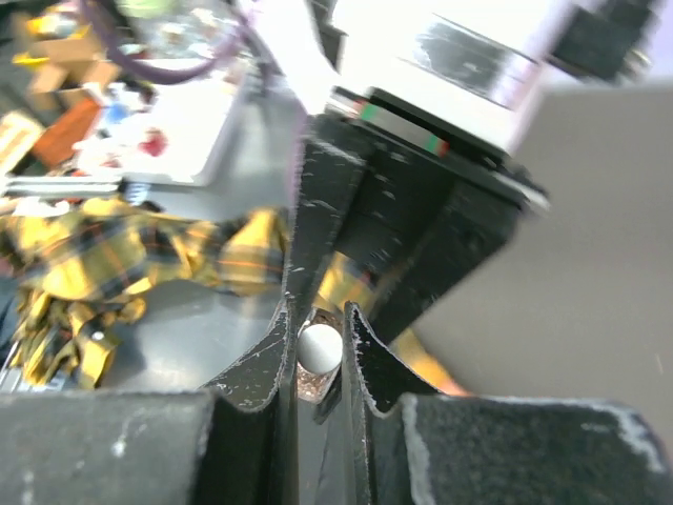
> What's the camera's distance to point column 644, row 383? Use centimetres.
43.0 cm.
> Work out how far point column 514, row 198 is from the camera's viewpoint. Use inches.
4.8 in.
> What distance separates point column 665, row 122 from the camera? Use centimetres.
55.1 cm.
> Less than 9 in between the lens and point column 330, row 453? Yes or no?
No.
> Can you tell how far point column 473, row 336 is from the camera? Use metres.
0.493 m.
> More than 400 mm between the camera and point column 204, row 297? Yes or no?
Yes.
